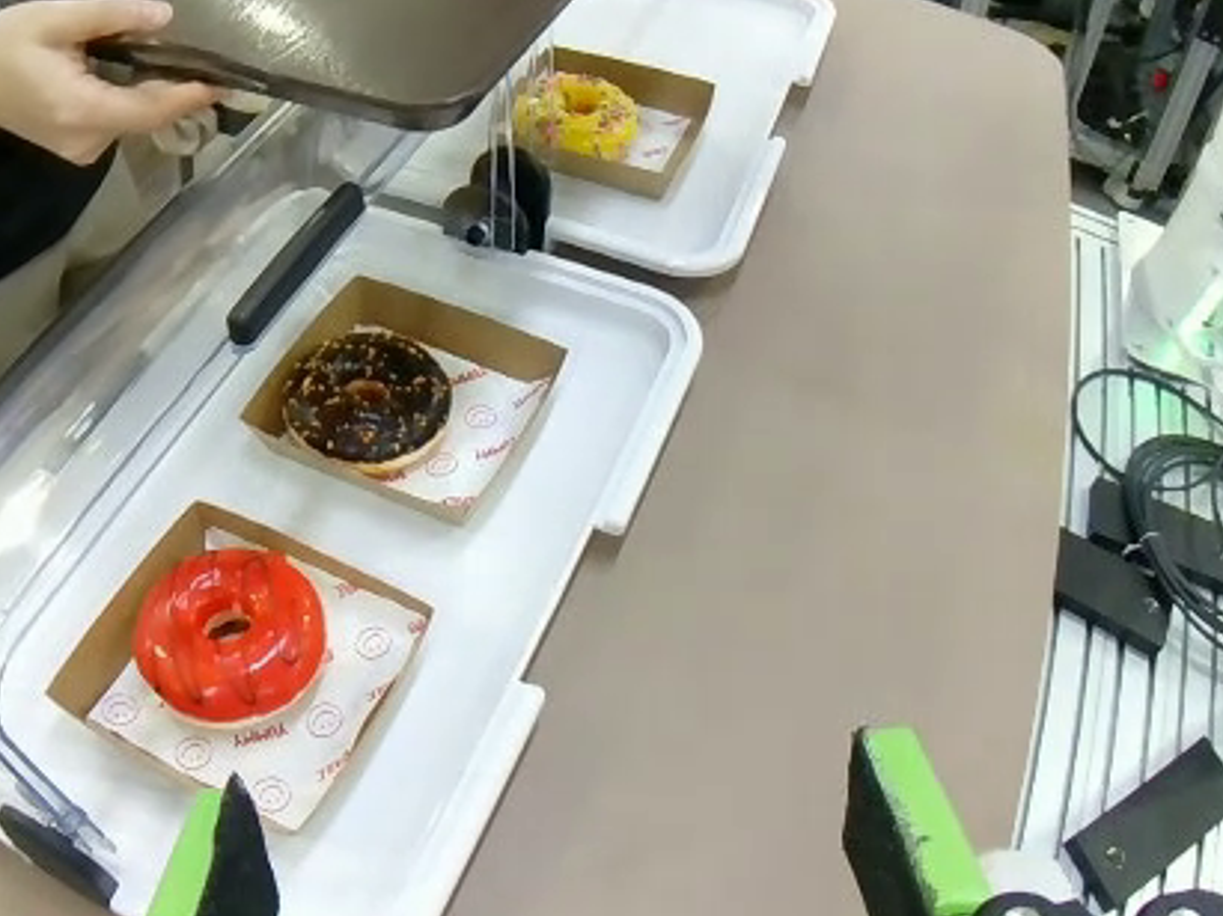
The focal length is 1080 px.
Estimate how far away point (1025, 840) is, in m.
0.605
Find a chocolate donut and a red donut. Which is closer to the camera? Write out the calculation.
Chocolate donut: at (370, 397), depth ≈ 59.3 cm
Red donut: at (230, 629), depth ≈ 50.2 cm
Comparison: 50.2 < 59.3
Closer: red donut
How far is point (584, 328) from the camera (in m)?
0.650
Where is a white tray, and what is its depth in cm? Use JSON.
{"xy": [739, 31], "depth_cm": 88.9}
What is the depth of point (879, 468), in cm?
59.9
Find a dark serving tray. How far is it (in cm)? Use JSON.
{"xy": [382, 10], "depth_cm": 50.4}
